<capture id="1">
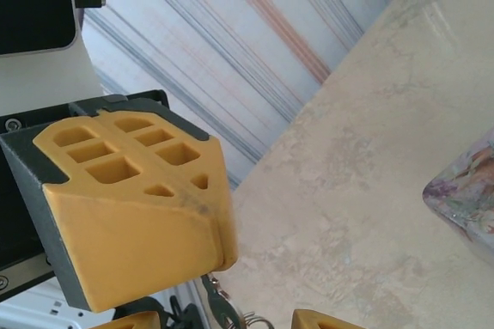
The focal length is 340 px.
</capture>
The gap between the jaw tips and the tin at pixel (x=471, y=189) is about 23.4 centimetres.
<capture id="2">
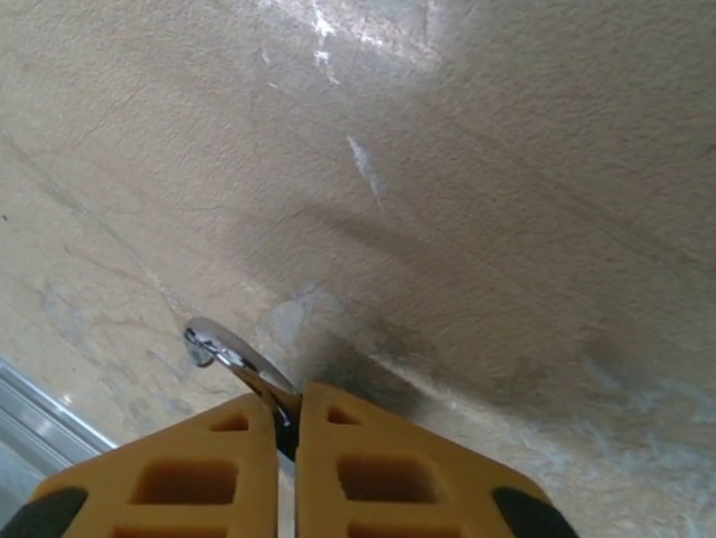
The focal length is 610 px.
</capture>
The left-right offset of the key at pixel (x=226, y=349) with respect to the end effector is 1.0 centimetres to the left.
